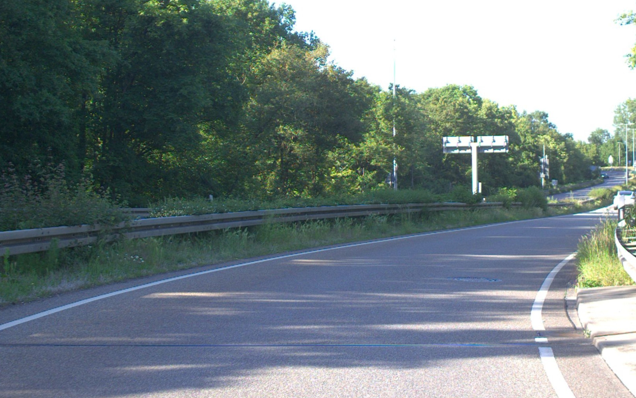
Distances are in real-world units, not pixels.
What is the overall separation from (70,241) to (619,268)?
7944mm

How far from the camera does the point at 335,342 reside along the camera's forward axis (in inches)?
496

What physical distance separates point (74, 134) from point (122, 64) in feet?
10.5

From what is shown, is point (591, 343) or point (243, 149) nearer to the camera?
point (591, 343)

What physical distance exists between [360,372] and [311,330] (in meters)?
2.89

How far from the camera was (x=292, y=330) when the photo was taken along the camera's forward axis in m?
13.4

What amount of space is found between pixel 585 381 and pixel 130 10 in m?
40.8

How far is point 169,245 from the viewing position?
68.3ft

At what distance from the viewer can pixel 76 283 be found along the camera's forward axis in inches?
662

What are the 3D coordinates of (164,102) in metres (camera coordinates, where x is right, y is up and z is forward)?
(-5.64, 3.53, 49.41)

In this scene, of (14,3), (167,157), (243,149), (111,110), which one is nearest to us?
(14,3)

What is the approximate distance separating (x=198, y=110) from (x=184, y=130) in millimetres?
995

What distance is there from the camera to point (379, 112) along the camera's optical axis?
77.4 m

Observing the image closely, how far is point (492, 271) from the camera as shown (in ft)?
75.6

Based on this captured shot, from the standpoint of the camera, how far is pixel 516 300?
59.3 ft

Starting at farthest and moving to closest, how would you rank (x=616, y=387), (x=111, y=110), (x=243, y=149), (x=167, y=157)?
(x=243, y=149) > (x=167, y=157) > (x=111, y=110) > (x=616, y=387)

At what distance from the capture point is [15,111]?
39159 millimetres

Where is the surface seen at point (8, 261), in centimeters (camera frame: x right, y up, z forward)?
(-395, -79, 1713)

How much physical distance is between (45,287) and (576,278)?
9.91 m

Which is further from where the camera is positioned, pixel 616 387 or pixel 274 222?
pixel 274 222

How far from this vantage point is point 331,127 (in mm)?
71133

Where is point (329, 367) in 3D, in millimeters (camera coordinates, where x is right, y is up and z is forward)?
(94, -1359, 10937)

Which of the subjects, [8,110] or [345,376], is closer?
[345,376]
